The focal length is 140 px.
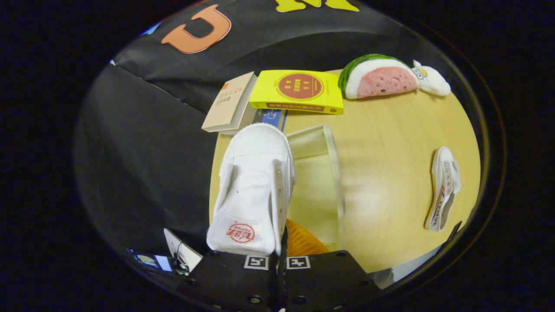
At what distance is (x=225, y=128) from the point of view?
406 mm

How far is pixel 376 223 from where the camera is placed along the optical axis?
228 mm

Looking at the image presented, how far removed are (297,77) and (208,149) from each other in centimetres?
76.4

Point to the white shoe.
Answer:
[253, 186]

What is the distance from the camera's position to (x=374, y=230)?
0.223 metres

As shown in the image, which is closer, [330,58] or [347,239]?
[347,239]

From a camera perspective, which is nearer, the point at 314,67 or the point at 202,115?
the point at 314,67

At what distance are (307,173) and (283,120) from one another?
20.6 centimetres

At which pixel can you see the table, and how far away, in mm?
[390, 143], 271 mm

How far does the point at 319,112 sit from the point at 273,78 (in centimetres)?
19.4

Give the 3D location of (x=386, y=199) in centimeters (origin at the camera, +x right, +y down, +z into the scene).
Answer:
(23.8, 10.8, 23.8)

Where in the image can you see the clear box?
(334,173)

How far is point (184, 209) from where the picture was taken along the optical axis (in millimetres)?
689

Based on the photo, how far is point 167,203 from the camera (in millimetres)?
591

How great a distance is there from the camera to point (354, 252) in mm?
219

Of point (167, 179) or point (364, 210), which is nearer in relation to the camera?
point (364, 210)

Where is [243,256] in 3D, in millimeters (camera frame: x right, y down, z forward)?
(-23, 70, 63)

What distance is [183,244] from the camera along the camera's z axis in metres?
0.443

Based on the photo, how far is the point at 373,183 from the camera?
0.266 m

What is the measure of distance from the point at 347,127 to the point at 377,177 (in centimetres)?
17.0
